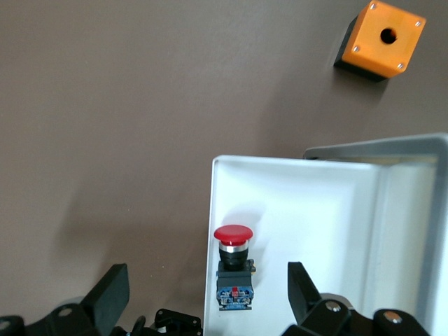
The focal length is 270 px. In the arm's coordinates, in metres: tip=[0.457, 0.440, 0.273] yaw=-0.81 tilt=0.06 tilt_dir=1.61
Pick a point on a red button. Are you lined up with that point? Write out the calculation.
Red button: at (233, 234)
Going straight down, the gripper lands at: (218, 220)
Error right in the image ≈ 0.015 m
Error up in the image ≈ -0.006 m
Image right, in the arm's axes = (cos(yaw), sin(yaw)) = (cos(-0.81), sin(-0.81)) = (0.689, -0.724)
Image up, in the arm's axes = (-sin(yaw), cos(yaw)) = (0.724, 0.689)
Move = error right · image right + error up · image up = 0.015 · (0.689, -0.724) + (-0.006) · (0.724, 0.689) = (0.006, -0.015) m
Goal = tip + move = (0.457, 0.440) + (0.006, -0.015) = (0.463, 0.425) m
Distance to move = √(0.006² + (-0.015)²) = 0.016 m
Lined up (within 0.02 m)? 0.016 < 0.02, so yes
